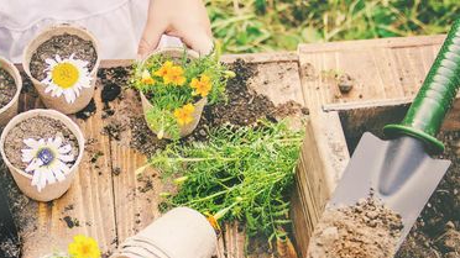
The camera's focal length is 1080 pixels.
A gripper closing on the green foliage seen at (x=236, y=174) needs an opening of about 0.105 meters.
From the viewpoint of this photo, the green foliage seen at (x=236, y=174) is 1.057 meters away.
